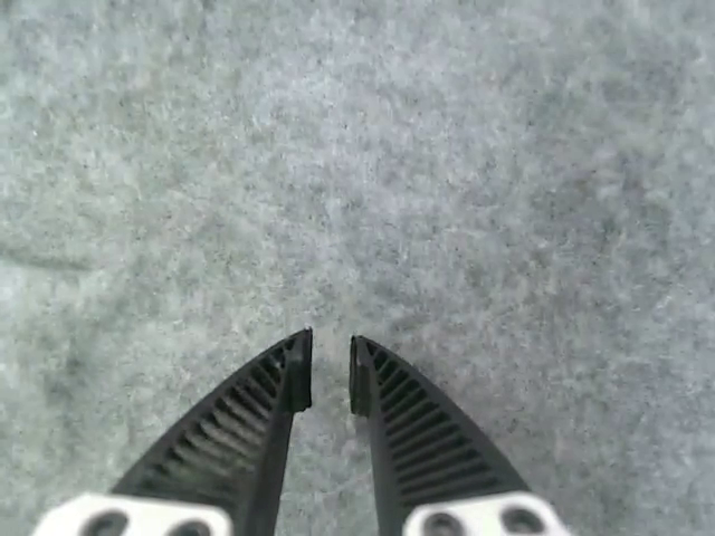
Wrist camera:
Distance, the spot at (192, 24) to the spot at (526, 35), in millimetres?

101 millimetres.

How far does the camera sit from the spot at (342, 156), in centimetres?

15.0 centimetres.

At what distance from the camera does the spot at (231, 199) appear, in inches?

5.8 inches.

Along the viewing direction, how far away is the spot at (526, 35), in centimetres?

15.3 centimetres.

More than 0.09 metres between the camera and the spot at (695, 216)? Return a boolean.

True

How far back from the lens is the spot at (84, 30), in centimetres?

15.3 centimetres.

